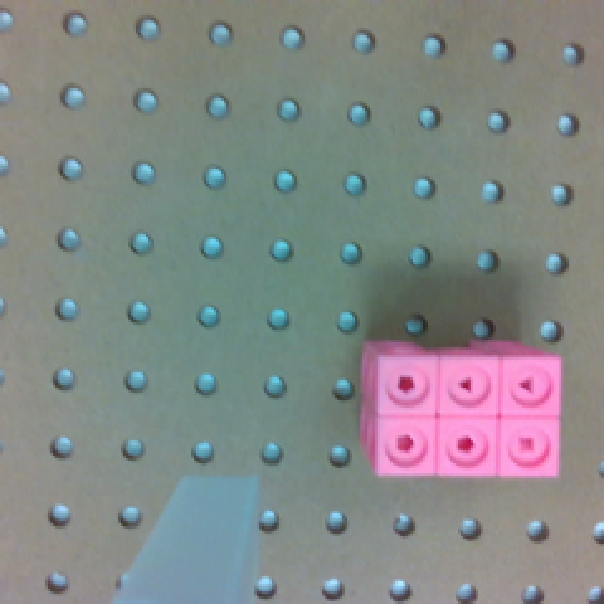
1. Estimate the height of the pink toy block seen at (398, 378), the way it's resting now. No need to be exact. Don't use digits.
Four centimetres
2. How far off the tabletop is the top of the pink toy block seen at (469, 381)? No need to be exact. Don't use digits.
Four centimetres
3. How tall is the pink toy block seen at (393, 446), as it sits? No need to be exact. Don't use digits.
Four centimetres
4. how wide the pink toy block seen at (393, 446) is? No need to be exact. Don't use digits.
Two centimetres
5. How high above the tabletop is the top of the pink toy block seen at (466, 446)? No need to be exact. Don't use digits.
Four centimetres
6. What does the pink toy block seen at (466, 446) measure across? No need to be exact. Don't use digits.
Two centimetres
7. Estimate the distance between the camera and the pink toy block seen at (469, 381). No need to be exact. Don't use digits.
Twenty-five centimetres
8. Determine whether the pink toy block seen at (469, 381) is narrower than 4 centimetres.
Yes
